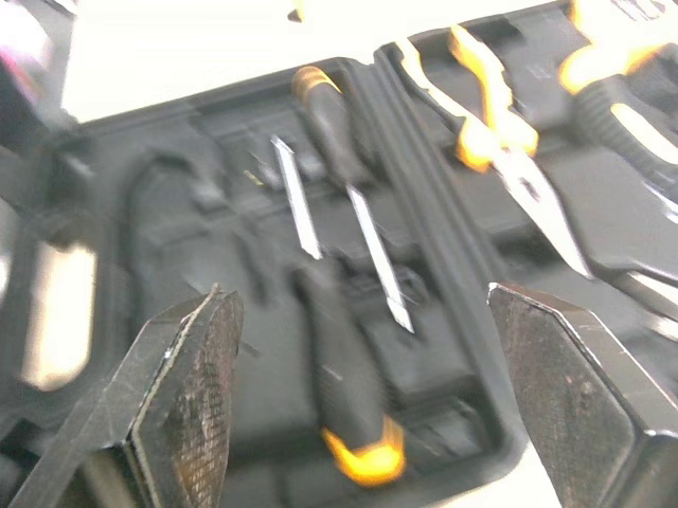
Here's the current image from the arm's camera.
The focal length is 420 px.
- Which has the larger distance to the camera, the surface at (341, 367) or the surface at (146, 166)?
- For the surface at (341, 367) versus the surface at (146, 166), the deeper object is the surface at (146, 166).
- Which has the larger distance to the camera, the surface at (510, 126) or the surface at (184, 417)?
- For the surface at (510, 126) versus the surface at (184, 417), the deeper object is the surface at (510, 126).
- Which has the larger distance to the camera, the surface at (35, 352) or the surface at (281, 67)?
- For the surface at (35, 352) versus the surface at (281, 67), the deeper object is the surface at (281, 67).
